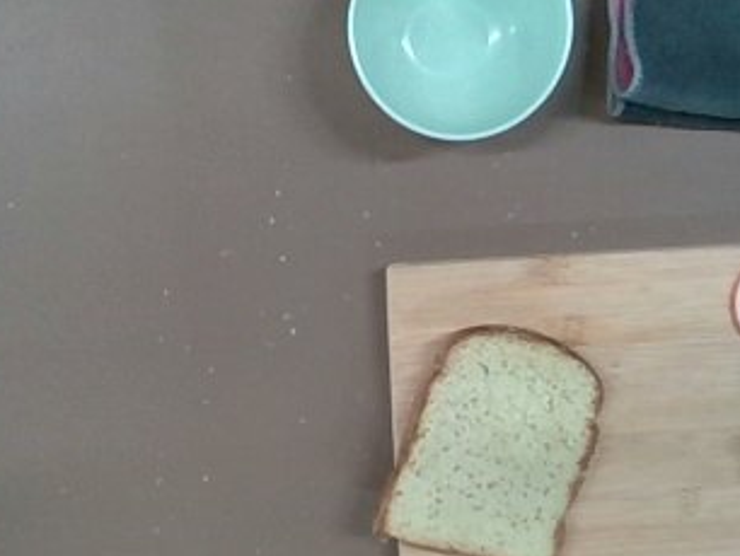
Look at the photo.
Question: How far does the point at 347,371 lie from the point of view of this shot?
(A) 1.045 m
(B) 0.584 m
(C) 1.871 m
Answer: (B) 0.584 m

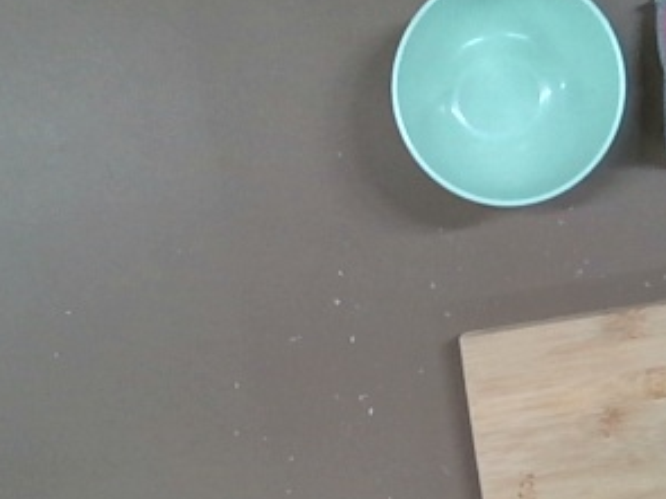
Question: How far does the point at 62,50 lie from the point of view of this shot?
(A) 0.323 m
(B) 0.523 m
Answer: (B) 0.523 m

